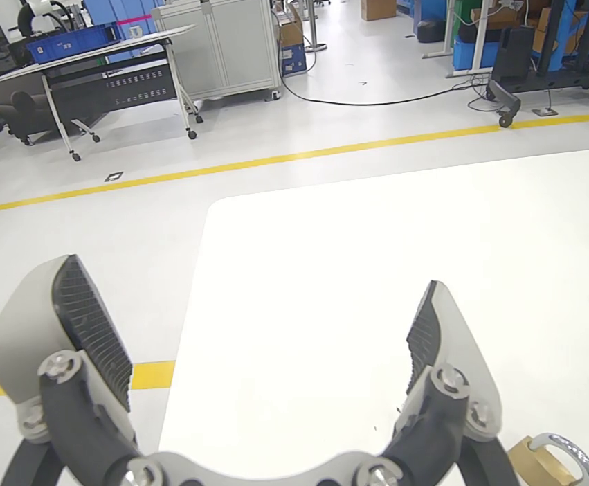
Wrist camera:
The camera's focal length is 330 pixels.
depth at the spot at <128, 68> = 2.78 meters
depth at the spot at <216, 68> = 3.13 meters
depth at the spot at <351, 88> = 3.11 meters
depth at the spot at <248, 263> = 0.42 meters
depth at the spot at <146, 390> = 1.07 meters
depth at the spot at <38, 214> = 2.15 meters
